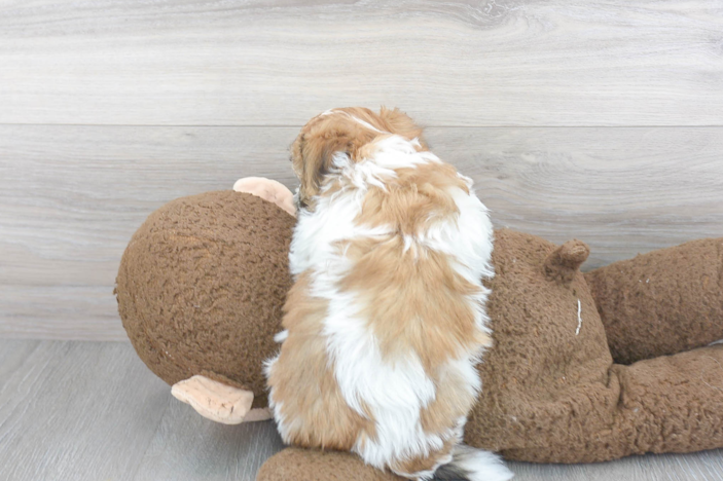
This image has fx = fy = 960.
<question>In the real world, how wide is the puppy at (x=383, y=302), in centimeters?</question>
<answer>I'd say 13.3 cm.</answer>
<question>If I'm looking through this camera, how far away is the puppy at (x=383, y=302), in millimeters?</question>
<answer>The depth is 618 mm.</answer>
